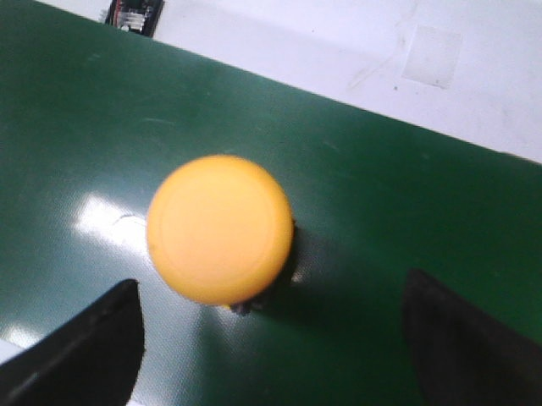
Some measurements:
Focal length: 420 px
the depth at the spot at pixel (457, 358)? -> 8.6 cm
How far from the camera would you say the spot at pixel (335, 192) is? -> 18.2 cm
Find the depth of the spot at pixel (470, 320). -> 8.6 cm
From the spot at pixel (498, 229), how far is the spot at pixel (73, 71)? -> 20.6 cm
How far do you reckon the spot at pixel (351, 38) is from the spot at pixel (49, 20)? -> 18.0 cm
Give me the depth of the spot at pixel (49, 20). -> 21.1 cm
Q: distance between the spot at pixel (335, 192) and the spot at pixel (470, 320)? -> 10.1 cm
